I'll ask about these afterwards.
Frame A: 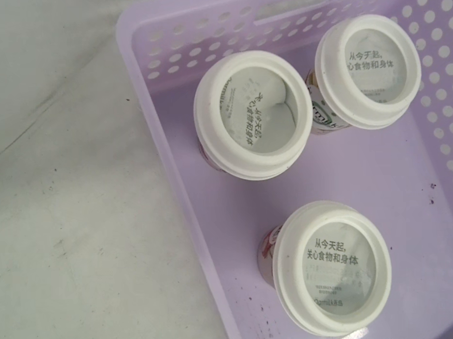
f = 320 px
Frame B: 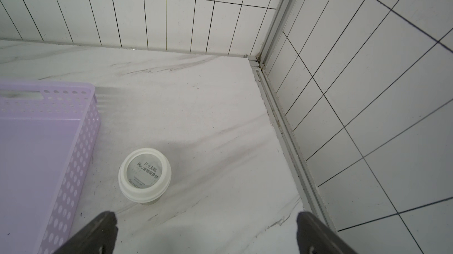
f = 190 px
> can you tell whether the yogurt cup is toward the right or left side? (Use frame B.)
left
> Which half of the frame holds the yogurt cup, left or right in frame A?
right
